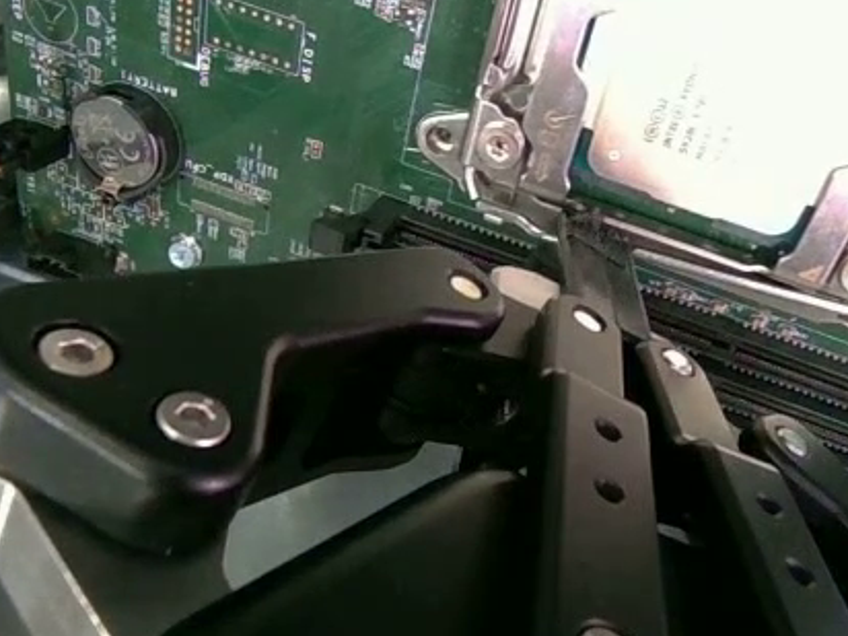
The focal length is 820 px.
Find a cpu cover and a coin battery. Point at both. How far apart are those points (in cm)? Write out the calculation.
Cpu cover: at (554, 48), depth: about 13.7 cm
Coin battery: at (120, 143), depth: about 16.7 cm
Difference in the image plane: about 8.9 cm
Depth difference = 16.7 - 13.7 = 3.0 cm
Total distance = sqrt(difference in the image plane^2 + depth difference^2) = sqrt(8.9^2 + 3.0^2) = 9.4 cm
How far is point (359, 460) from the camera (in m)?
0.108
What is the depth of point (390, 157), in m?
0.161
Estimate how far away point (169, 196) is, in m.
0.179
